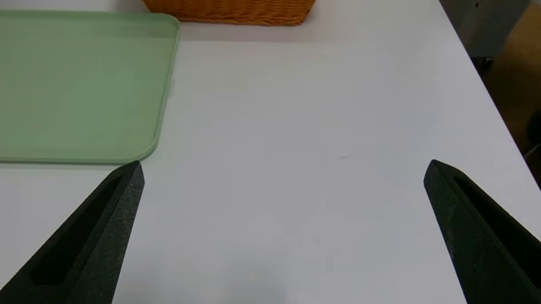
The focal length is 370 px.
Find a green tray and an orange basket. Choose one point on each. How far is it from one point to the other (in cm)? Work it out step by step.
Green tray: pixel (19, 85), depth ≈ 43.9 cm
Orange basket: pixel (264, 3), depth ≈ 49.4 cm
Offset across the image ≈ 32.2 cm
Depth offset = 49.4 − 43.9 = 5.5 cm
Straight-line distance = √(offset across the image² + depth offset²) = √(32.2² + 5.5²) = 32.7 cm
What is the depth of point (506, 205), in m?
0.367
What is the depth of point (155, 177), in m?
0.371
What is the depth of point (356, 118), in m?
0.428
